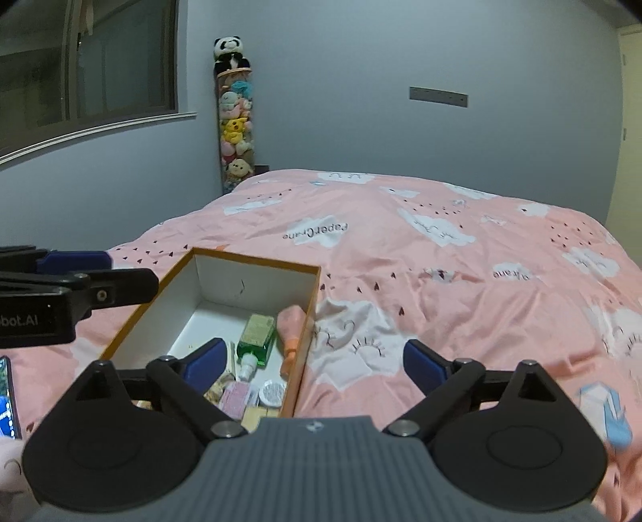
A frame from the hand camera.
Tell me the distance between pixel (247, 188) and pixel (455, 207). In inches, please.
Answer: 32.1
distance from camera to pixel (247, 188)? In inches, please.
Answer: 46.7
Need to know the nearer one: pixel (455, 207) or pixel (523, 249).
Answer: pixel (523, 249)
